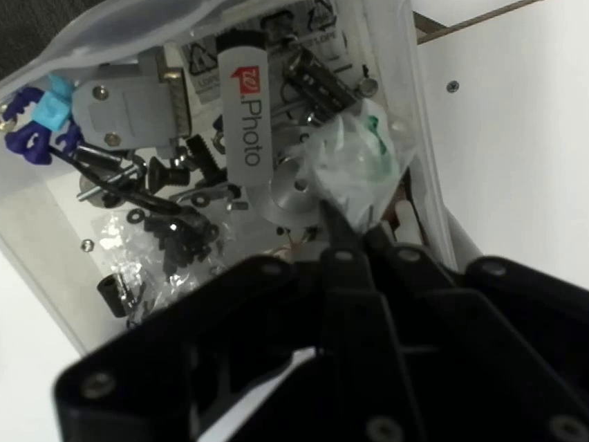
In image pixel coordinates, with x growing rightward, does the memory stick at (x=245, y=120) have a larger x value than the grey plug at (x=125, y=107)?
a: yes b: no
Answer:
a: yes
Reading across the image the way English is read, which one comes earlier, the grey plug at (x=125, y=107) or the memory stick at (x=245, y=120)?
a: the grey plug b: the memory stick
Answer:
a: the grey plug
